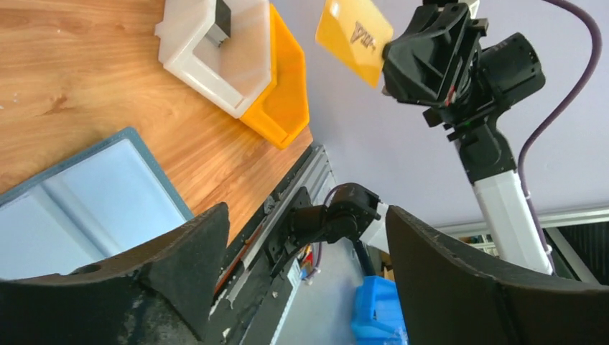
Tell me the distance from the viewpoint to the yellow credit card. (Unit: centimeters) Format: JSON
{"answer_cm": 23.0}
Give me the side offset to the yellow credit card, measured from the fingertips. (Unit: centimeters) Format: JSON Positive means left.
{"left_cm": -3.4}
